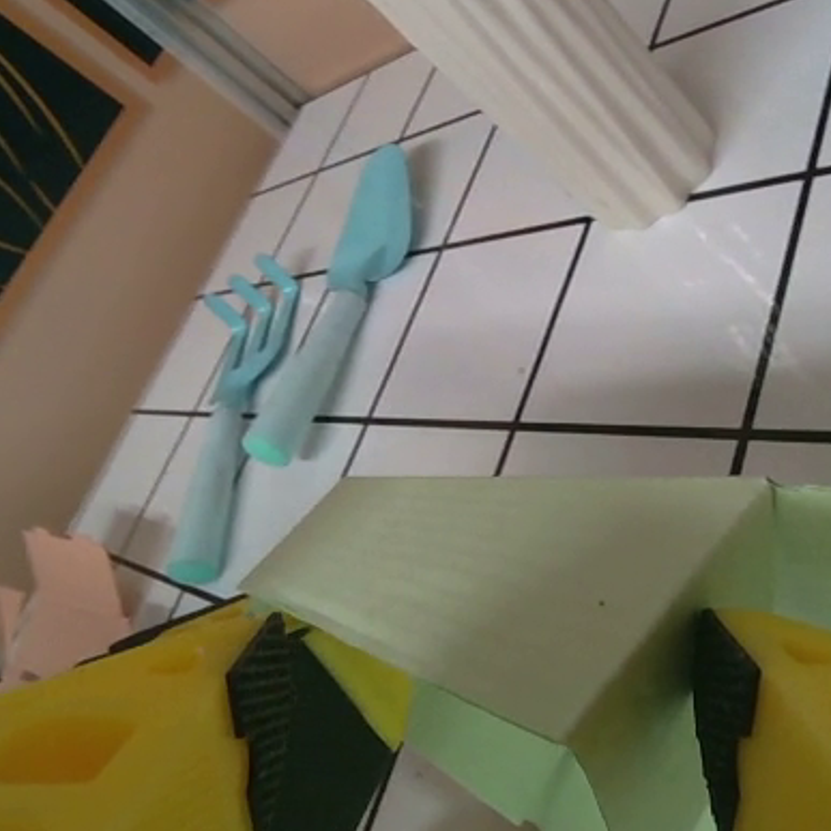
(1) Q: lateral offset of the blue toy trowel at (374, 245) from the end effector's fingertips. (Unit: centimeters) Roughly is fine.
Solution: left: 6 centimeters
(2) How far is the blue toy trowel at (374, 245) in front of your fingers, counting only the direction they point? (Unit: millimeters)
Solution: 381 millimeters
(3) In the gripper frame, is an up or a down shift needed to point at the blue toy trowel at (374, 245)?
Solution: down
